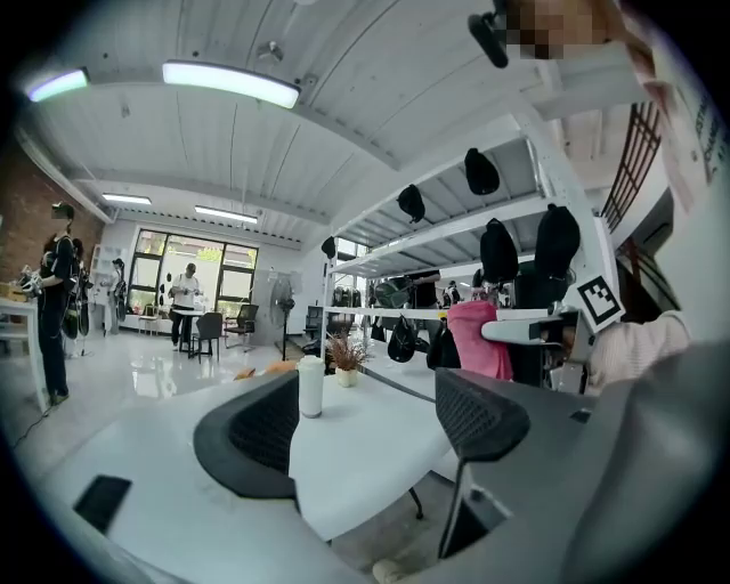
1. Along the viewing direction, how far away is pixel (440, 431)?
Around 17.6 inches.
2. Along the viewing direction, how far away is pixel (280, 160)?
Around 73.0 inches.
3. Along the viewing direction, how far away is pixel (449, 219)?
Around 55.9 inches.
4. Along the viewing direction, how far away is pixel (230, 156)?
Around 63.3 inches.
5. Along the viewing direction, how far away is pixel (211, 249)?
Around 140.1 inches.
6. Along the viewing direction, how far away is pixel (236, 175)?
Around 77.8 inches.
